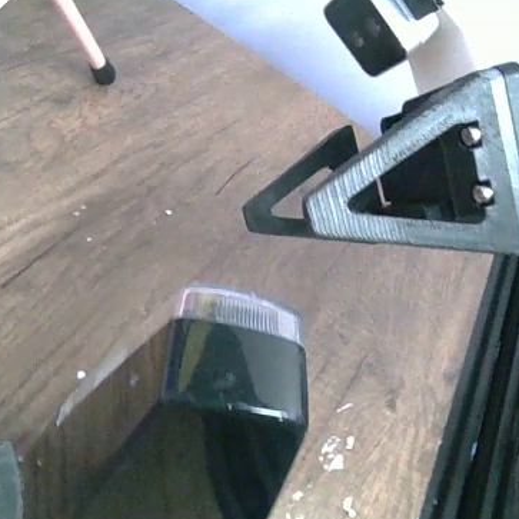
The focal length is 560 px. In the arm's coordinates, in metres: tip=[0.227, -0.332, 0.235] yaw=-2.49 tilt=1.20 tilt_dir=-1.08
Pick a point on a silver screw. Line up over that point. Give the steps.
Silver screw: at (469, 136)
Going straight down, the gripper lands: below the image
Offset right in the image ≈ 0.075 m
Offset up in the image ≈ 0.129 m
Image right, in the arm's axes = (cos(yaw), sin(yaw)) = (cos(-2.49), sin(-2.49)) = (-0.795, -0.606)
Image up, in the arm's axes = (-sin(yaw), cos(yaw)) = (0.606, -0.795)
Move = offset right · image right + offset up · image up = 0.075 · (-0.795, -0.606) + 0.129 · (0.606, -0.795) = (0.019, -0.148) m
Target = tip + move = (0.227, -0.332) + (0.019, -0.148) = (0.246, -0.480) m
Distance to move = √(0.019² + (-0.148)²) = 0.149 m
Lined up to begin with (within 0.02 m)? 0.149 ≥ 0.02, so no
